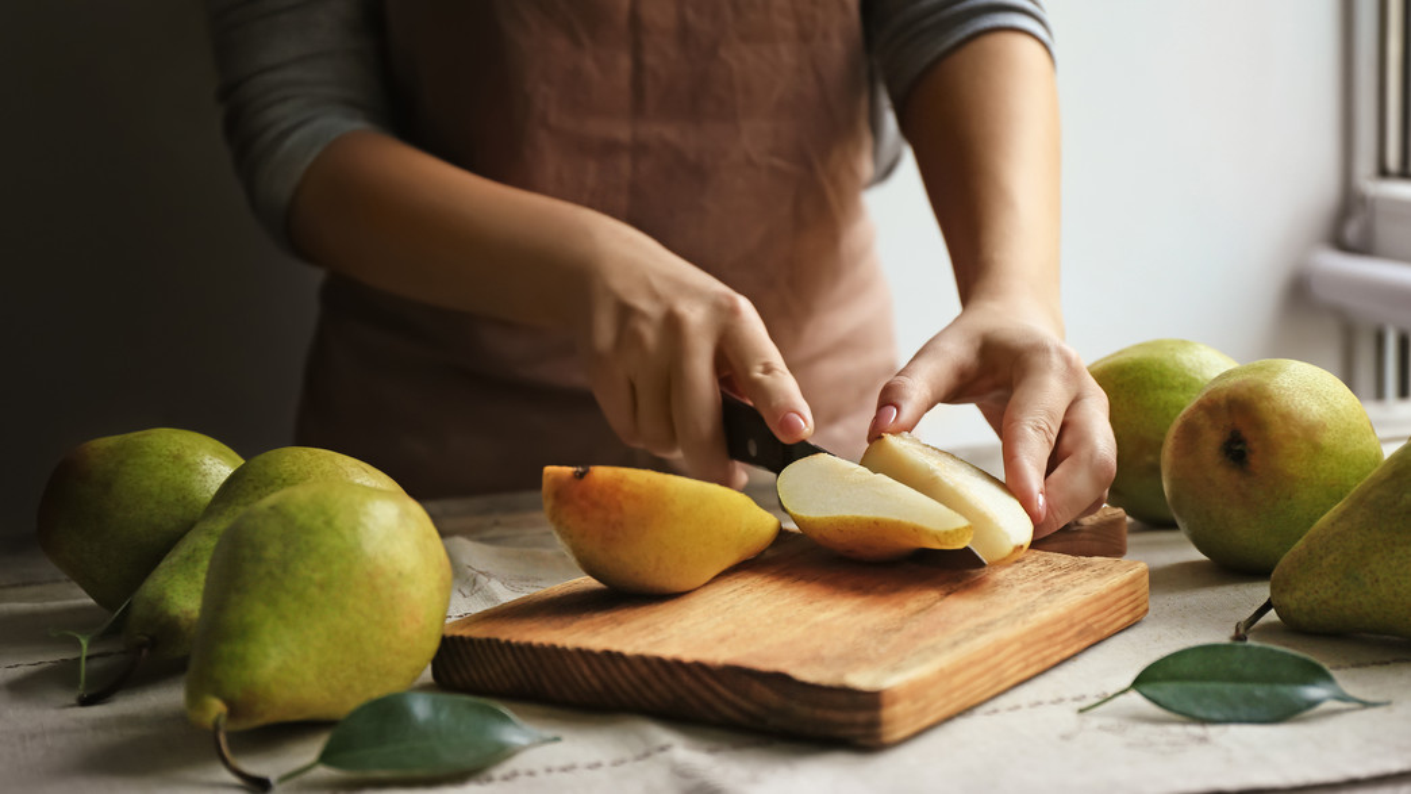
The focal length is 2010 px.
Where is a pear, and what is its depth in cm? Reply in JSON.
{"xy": [195, 548], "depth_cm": 69.1}
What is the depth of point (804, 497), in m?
0.733
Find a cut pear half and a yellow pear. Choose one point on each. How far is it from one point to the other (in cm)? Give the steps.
Cut pear half: at (865, 510), depth ≈ 71.1 cm
Yellow pear: at (650, 526), depth ≈ 67.7 cm
Difference in the image plane ≈ 7.5 cm
Depth difference = 71.1 − 67.7 = 3.4 cm
Distance = √(difference in the image plane² + depth difference²) = √(7.5² + 3.4²) = 8.2 cm
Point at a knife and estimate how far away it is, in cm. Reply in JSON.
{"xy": [781, 453], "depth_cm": 81.0}
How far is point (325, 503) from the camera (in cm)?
61.5
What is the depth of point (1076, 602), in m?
0.660
